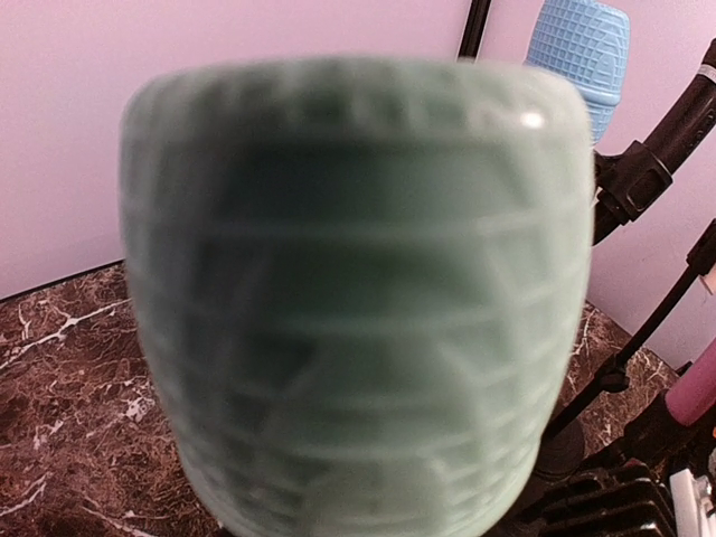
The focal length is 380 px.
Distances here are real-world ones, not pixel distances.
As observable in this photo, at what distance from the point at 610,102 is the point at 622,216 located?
0.144m

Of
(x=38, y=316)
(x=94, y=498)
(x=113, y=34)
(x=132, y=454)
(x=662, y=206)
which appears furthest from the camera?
(x=662, y=206)

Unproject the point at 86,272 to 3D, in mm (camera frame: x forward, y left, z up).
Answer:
(463, 376, -4)

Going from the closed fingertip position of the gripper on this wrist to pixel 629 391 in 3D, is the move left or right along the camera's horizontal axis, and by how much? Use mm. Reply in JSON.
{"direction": "right", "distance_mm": 426}

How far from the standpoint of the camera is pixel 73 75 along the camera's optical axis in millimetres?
334

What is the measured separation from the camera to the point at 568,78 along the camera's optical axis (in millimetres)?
117

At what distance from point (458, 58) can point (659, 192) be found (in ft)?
2.224

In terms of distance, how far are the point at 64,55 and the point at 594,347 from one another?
0.847 metres

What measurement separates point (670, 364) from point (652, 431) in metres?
0.568

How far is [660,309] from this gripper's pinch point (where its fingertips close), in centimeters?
30.7

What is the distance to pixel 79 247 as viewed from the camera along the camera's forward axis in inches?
18.19

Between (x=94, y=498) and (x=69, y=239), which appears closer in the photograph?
(x=94, y=498)

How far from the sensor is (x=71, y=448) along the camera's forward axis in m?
0.277

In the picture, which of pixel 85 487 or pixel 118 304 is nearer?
pixel 85 487

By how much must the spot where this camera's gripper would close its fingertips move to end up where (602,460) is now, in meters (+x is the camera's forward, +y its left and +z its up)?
(0.128, -0.188, -0.089)

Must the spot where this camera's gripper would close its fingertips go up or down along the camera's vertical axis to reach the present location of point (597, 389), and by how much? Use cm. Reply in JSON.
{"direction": "down", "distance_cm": 6.2}

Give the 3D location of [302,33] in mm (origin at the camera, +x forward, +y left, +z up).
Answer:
(501, 69, 357)

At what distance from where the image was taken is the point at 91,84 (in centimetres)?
35.6

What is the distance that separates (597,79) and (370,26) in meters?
0.571

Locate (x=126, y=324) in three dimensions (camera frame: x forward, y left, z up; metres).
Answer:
(0.412, 0.270, -0.067)

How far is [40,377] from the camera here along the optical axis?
322mm

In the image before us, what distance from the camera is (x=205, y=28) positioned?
0.410m

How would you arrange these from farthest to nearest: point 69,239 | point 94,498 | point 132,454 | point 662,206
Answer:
1. point 662,206
2. point 69,239
3. point 132,454
4. point 94,498

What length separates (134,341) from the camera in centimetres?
39.8

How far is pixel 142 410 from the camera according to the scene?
1.094 ft

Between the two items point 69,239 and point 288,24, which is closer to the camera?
point 69,239

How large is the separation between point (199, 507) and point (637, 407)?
1.893 ft
